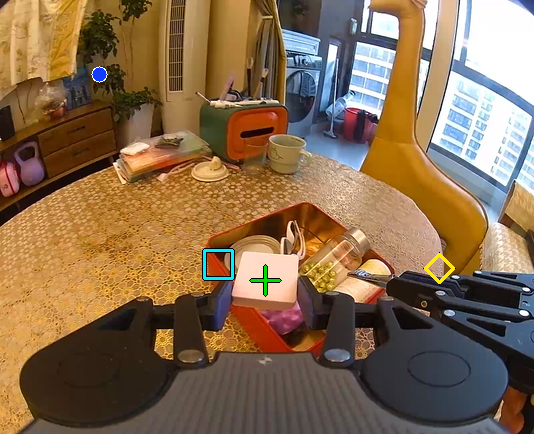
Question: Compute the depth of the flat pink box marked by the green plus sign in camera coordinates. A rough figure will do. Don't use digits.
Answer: six inches

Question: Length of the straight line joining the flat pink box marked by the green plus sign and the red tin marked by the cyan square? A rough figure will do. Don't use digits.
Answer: six inches

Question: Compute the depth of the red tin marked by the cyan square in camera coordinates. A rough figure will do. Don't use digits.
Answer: eleven inches

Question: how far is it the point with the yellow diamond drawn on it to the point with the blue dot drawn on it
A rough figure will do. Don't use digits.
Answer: seventy-six inches

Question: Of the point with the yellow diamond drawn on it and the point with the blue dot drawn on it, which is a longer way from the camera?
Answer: the point with the blue dot drawn on it

